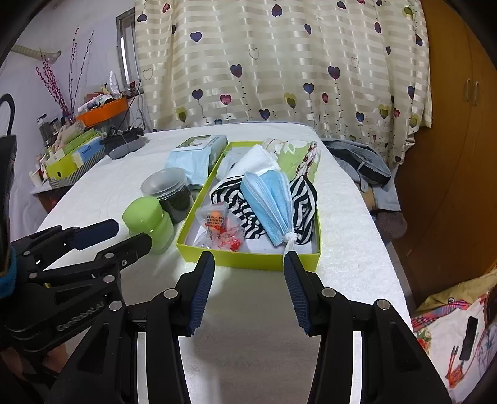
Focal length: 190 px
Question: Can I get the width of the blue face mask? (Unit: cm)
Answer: About 4.2 cm, judging by the image.

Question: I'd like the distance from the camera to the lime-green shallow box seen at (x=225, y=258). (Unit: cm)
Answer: I'd say 19.2 cm.

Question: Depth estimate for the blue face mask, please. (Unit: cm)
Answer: Around 19.9 cm.

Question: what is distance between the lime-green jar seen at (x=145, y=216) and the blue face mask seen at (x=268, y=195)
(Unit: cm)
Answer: About 13.7 cm.

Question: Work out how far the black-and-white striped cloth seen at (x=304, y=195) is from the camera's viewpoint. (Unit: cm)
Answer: I'd estimate 20.3 cm.

